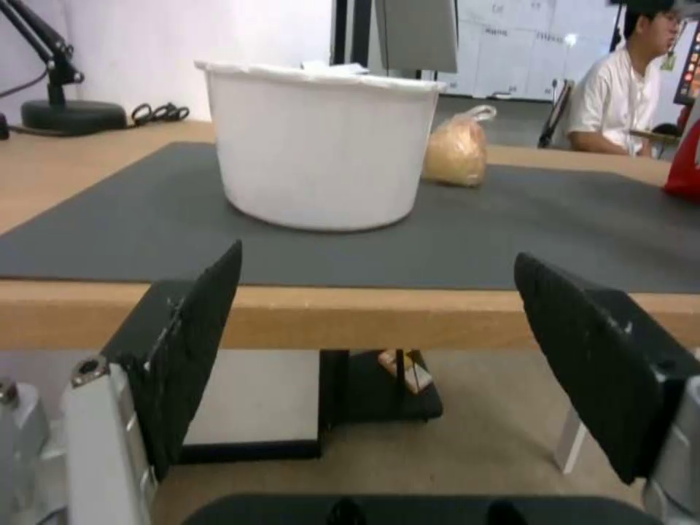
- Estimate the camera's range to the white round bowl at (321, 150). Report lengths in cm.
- 26.2 centimeters.
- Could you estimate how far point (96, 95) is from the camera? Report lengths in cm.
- 74.2 centimeters.
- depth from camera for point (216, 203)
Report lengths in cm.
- 33.7 centimeters.
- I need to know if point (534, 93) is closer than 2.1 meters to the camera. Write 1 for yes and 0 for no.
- 0
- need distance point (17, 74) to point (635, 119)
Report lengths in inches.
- 98.5 inches.
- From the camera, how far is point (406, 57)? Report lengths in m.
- 1.893 meters.
